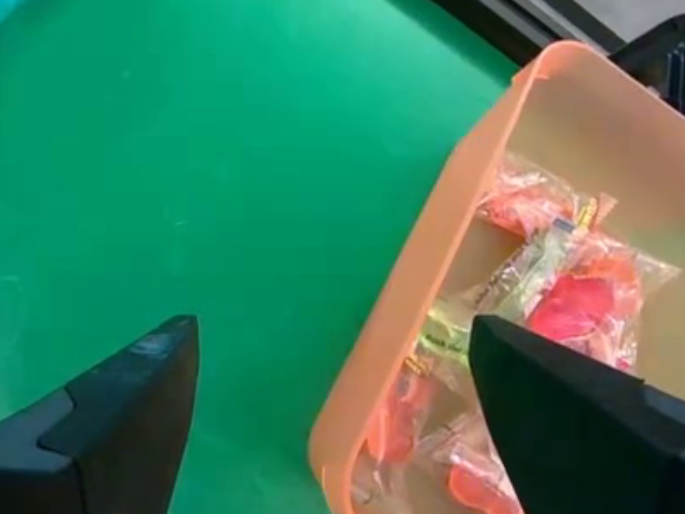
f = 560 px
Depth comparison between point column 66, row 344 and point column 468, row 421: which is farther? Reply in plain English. point column 468, row 421
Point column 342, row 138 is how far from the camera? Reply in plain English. 24.6 cm or so.
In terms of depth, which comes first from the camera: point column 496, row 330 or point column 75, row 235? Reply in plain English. Closer: point column 496, row 330
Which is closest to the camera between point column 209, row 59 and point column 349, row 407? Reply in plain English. Point column 349, row 407 is closer.
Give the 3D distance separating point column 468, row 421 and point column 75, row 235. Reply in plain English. Best guess: 16.9 cm.
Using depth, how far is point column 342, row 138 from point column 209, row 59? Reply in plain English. The distance is about 6.6 cm.
